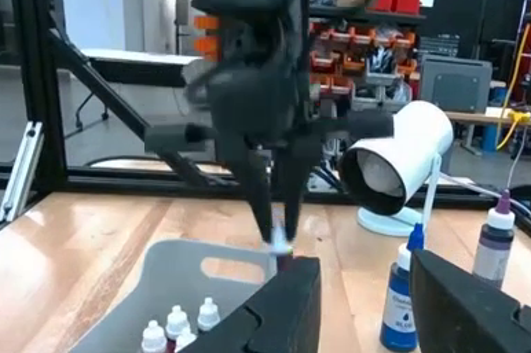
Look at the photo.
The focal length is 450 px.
The bottle near (398, 338) left of the gripper?
Answer:
no
If the hand keeps moving straight where it points, how far until the fingertips are level with the bottle near (398, 338) (meters)? Reply in plain English.
Answer:
About 0.211 meters along the axis.
How far do you have to raise or lower the gripper, in its own frame, to point straight at the bottle near (398, 338) (meters)? Reply in plain English.
Answer:
0.193 meters down in the wrist view.
